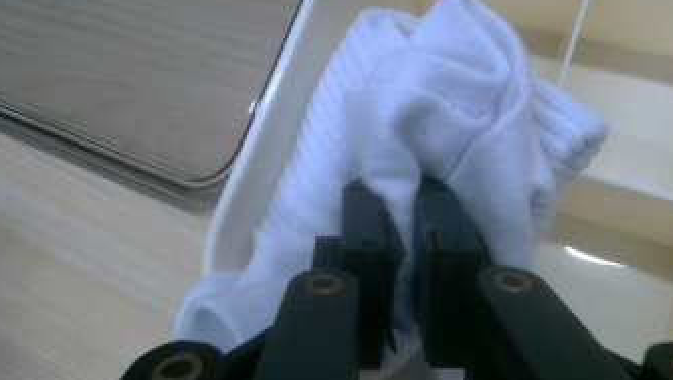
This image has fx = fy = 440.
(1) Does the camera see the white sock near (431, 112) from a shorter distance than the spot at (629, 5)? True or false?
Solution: true
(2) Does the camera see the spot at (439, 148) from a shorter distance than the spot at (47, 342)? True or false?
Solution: true
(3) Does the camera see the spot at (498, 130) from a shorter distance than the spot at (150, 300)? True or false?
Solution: true
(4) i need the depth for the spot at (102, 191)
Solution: approx. 203 mm
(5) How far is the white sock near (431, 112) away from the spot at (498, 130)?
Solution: approx. 14 mm
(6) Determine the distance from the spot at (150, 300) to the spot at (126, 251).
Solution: approx. 25 mm
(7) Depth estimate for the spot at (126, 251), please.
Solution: approx. 195 mm
